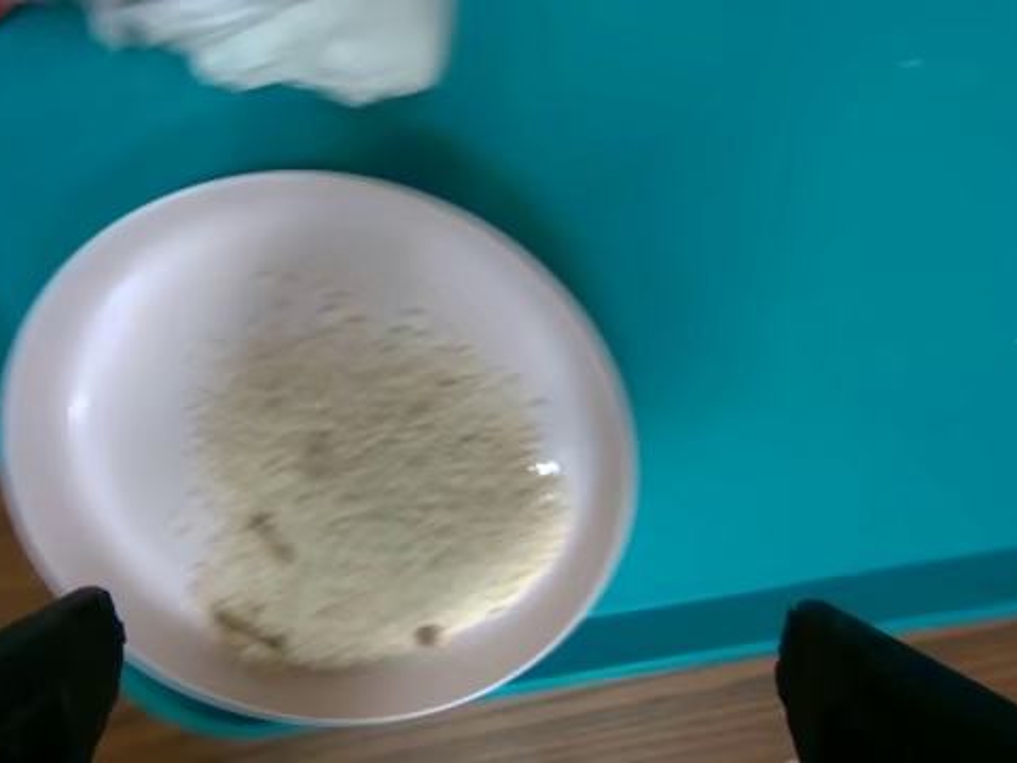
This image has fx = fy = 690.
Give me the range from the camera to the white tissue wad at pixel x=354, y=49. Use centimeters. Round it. 15
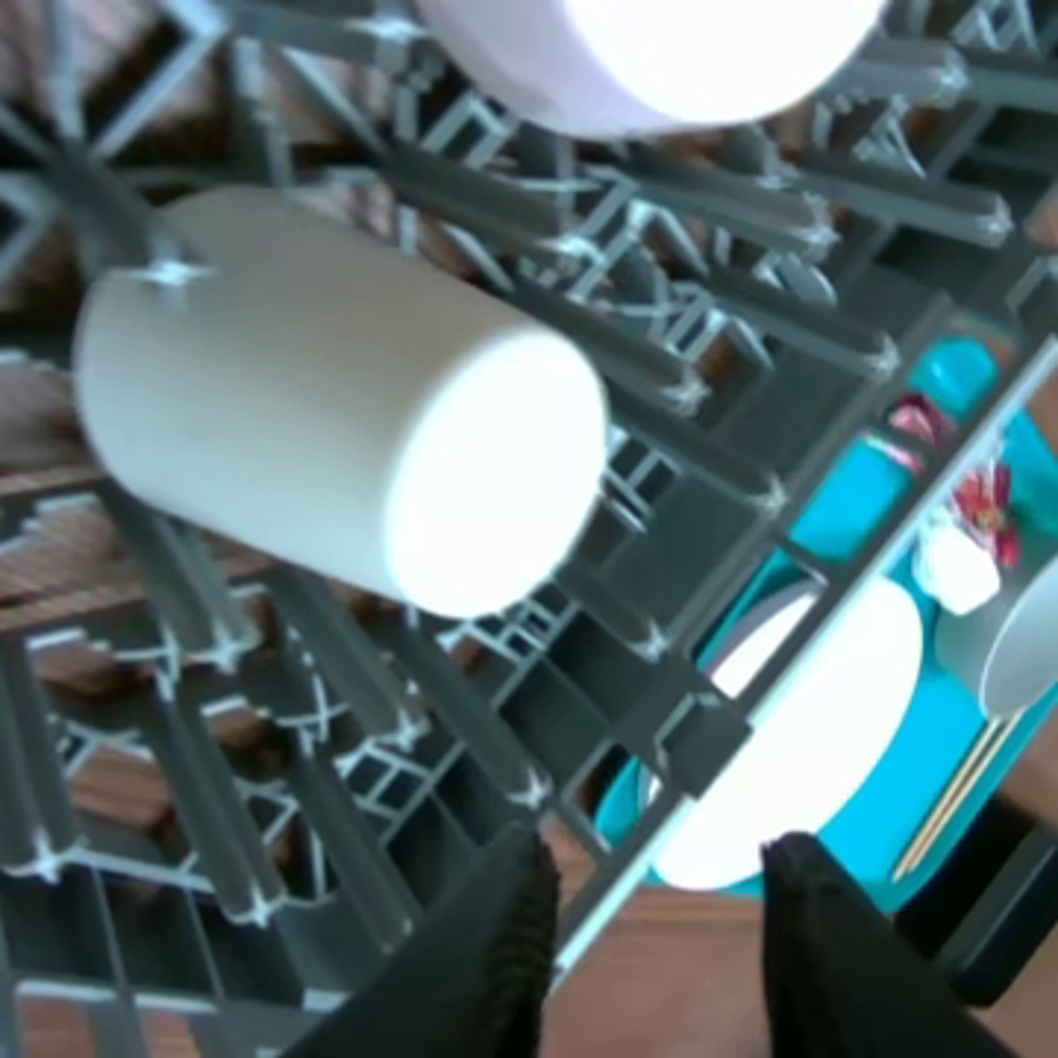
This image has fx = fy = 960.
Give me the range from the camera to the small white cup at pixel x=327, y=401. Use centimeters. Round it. 16
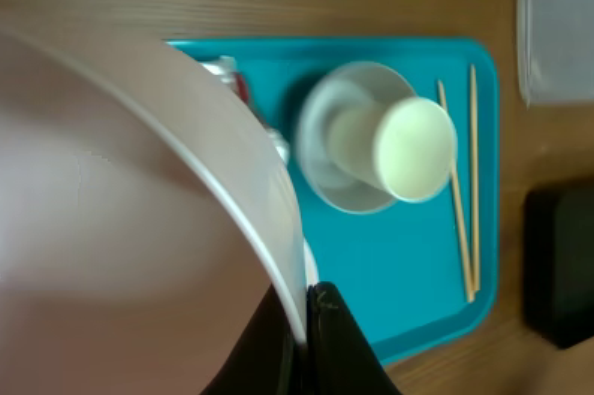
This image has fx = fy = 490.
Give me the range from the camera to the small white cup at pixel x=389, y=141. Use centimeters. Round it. 34
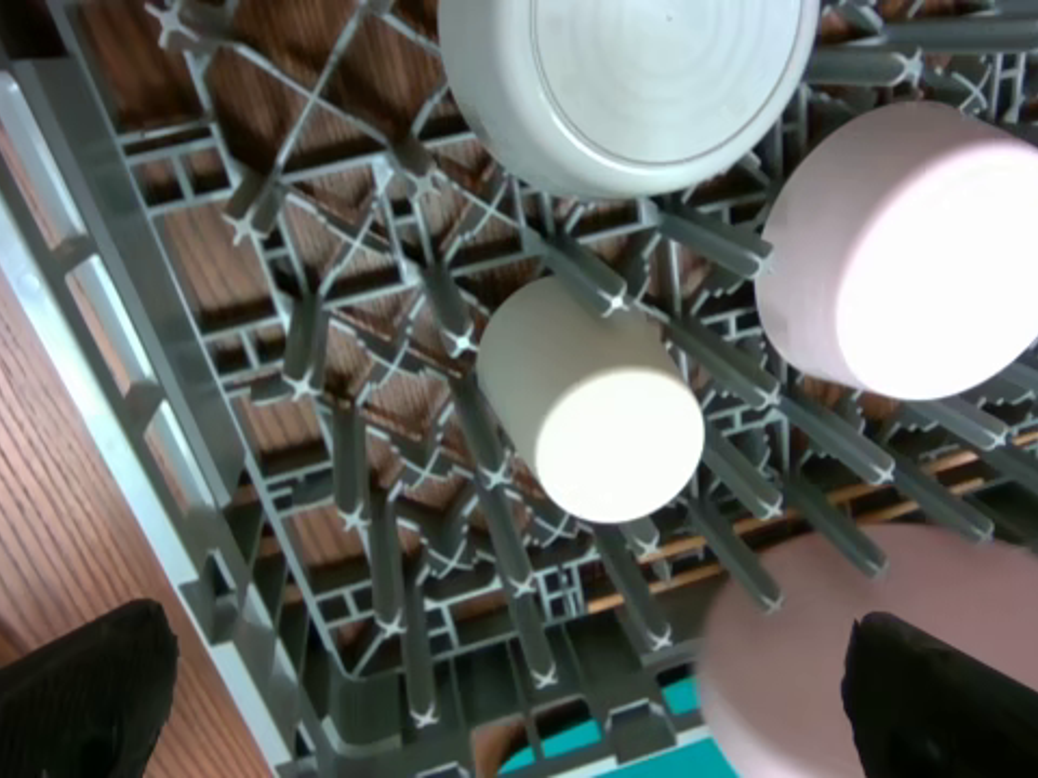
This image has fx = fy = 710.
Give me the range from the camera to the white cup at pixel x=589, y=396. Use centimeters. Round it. 22
